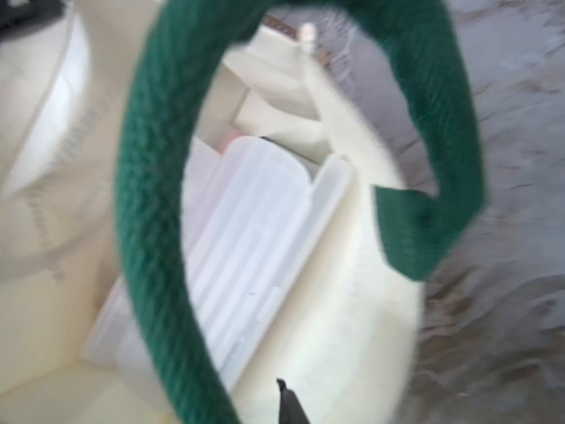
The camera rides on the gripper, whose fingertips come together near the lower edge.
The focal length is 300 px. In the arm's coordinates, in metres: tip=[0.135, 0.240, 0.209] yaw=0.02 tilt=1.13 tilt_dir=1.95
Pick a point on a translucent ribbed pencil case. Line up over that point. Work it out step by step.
Translucent ribbed pencil case: pixel (257, 227)
Where the gripper would land: (353, 418)
Offset right in the image ≈ -0.046 m
Offset up in the image ≈ 0.116 m
Image right, in the arm's axes = (cos(yaw), sin(yaw)) = (cos(0.02), sin(0.02)) = (1.000, 0.020)
Image up, in the arm's axes = (-sin(yaw), cos(yaw)) = (-0.020, 1.000)
Move = offset right * image right + offset up * image up = -0.046 * (1.000, 0.020) + 0.116 * (-0.020, 1.000) = (-0.048, 0.115) m
Goal = tip + move = (0.135, 0.240) + (-0.048, 0.115) = (0.087, 0.355) m
Length of the move = sqrt((-0.048)^2 + 0.115^2) = 0.125 m
Lined up before moving (within 0.02 m)? 0.125 >= 0.02, so no
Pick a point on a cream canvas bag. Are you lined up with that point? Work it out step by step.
Cream canvas bag: pixel (27, 340)
Where the gripper would land: (353, 418)
Offset right in the image ≈ -0.212 m
Offset up in the image ≈ 0.048 m
Image right, in the arm's axes = (cos(yaw), sin(yaw)) = (cos(0.02), sin(0.02)) = (1.000, 0.020)
Image up, in the arm's axes = (-sin(yaw), cos(yaw)) = (-0.020, 1.000)
Move = offset right * image right + offset up * image up = -0.212 * (1.000, 0.020) + 0.048 * (-0.020, 1.000) = (-0.213, 0.044) m
Goal = tip + move = (0.135, 0.240) + (-0.213, 0.044) = (-0.078, 0.284) m
Length of the move = sqrt((-0.213)^2 + 0.044^2) = 0.217 m
Lined up (within 0.02 m)? 0.217 >= 0.02, so no
